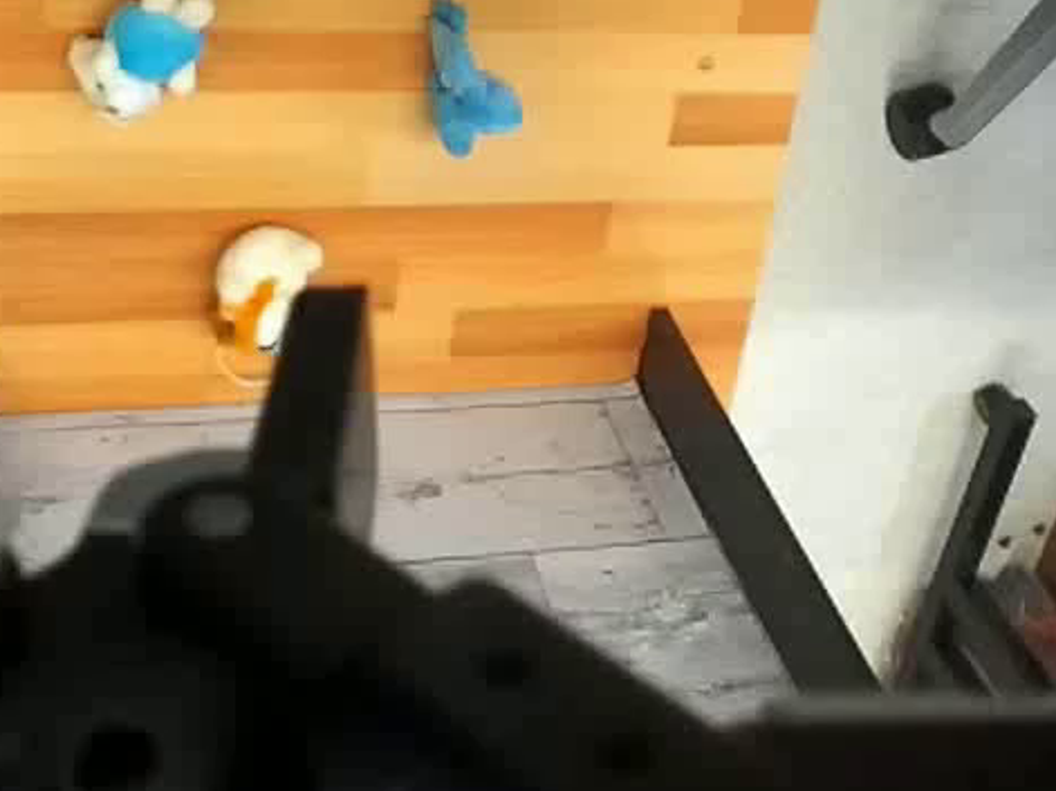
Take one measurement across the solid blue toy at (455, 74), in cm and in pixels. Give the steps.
Actual size: about 5.7 cm
Endpoints: (429, 26), (487, 133)
Size in pixels = sqrt((487 - 429)^2 + (133 - 26)^2) = 122 px
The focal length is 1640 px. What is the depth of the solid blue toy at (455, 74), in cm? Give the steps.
Distance from the camera = focal length * actual size / size in pixels = 1640 * 5.7 / 122 = 76.6 cm
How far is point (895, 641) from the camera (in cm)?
185.4
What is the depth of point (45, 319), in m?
0.775
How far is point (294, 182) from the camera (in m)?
0.773
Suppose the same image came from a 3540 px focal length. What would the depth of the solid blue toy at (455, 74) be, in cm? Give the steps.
Distance from the camera = focal length * actual size / size in pixels = 3540 * 5.7 / 122 = 165.4 cm
